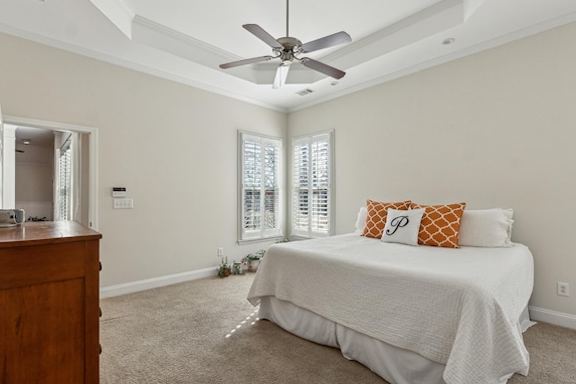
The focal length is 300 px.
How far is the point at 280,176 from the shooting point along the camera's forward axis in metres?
5.41

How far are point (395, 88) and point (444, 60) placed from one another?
25.9 inches

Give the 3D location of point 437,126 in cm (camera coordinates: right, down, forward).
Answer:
(181, -79, 356)

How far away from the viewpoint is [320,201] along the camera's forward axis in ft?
16.2

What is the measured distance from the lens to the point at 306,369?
200 centimetres

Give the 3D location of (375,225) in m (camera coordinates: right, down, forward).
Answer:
(1.01, 0.39, 3.40)

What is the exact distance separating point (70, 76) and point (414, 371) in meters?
4.14

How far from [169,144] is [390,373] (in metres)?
3.57

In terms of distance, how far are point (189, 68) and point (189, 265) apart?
8.58ft

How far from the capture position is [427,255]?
2392 mm

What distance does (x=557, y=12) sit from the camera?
264cm

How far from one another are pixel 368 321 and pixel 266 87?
11.7 ft

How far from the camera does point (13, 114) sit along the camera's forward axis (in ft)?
9.53

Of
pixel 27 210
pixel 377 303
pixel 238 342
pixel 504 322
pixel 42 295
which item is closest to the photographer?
pixel 42 295

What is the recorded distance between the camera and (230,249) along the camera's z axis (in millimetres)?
4666

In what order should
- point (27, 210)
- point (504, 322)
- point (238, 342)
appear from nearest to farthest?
point (504, 322) < point (238, 342) < point (27, 210)

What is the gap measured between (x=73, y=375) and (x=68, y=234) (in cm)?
58

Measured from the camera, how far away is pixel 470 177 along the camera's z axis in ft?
10.8

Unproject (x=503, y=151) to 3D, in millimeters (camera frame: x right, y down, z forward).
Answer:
(2224, -420, 3044)

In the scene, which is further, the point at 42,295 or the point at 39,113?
the point at 39,113

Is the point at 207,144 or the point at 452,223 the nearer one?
the point at 452,223

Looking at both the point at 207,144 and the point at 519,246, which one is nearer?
the point at 519,246

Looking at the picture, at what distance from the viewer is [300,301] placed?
95.5 inches
